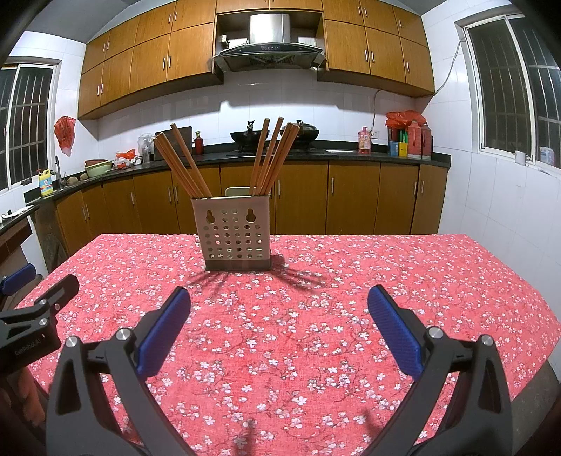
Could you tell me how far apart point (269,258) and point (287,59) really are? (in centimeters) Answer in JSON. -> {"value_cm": 178.7}
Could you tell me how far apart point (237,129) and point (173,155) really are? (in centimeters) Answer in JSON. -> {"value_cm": 175.4}
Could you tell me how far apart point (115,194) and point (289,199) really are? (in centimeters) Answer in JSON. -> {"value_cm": 146.9}
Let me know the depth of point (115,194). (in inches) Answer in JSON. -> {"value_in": 56.2}
